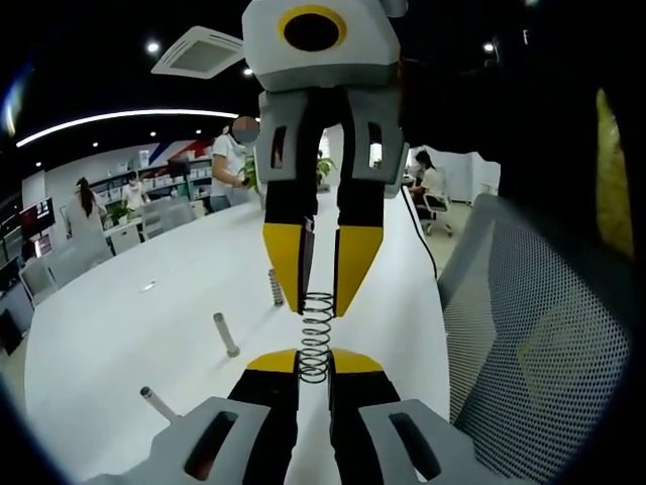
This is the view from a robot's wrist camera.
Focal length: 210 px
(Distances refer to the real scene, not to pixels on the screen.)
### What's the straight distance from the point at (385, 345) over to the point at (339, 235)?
Roughly 17.9 cm

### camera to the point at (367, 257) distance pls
Roughly 9.9 cm

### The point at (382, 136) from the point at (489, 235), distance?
Roughly 24.7 cm

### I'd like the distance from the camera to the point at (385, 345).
Roughly 22.0 cm

